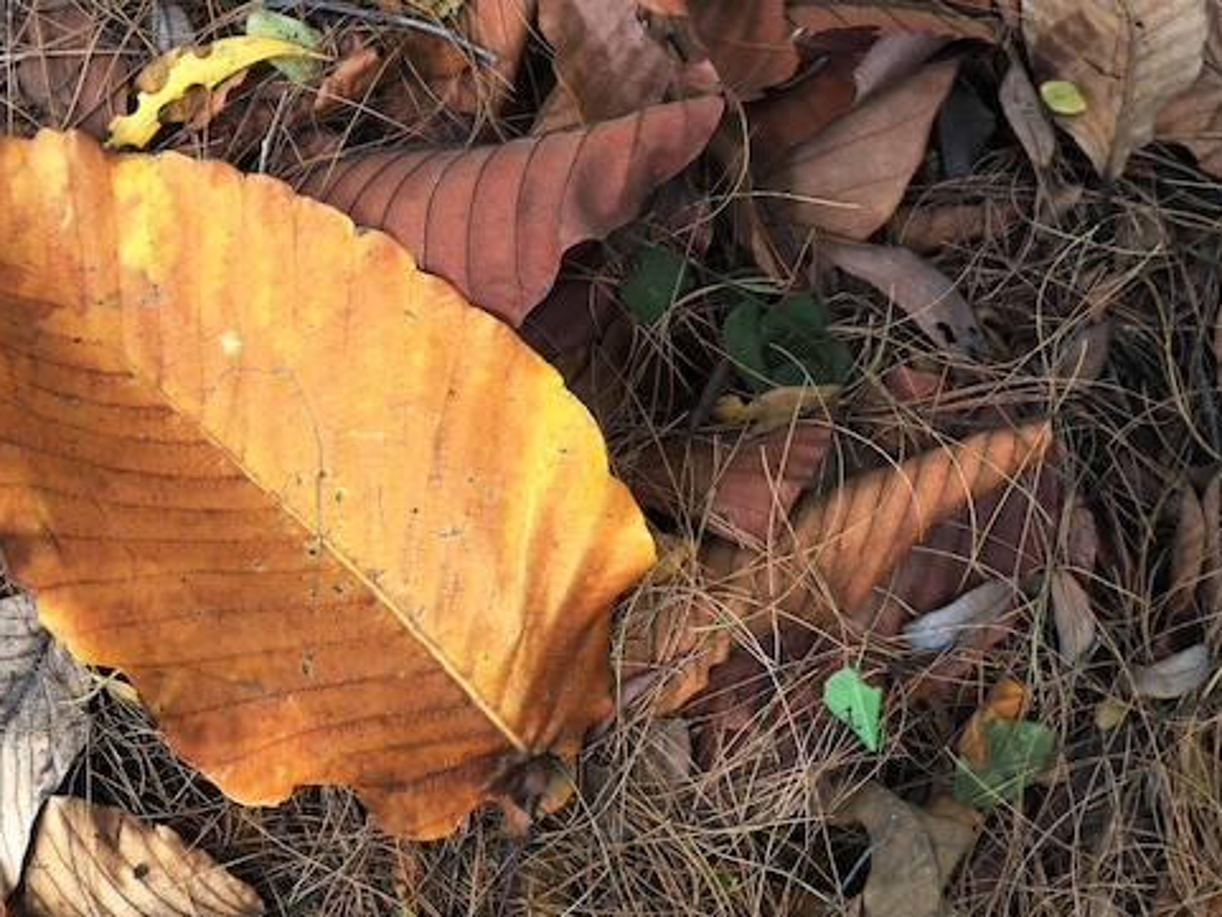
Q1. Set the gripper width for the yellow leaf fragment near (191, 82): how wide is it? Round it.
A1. 2 centimeters

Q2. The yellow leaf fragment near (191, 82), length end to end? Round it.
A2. 6 centimeters

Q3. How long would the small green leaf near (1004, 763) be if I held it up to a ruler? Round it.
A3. 3 centimeters

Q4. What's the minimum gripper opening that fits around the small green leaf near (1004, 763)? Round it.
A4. 2 centimeters

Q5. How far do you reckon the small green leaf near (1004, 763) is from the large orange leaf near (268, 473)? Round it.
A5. 24 centimeters

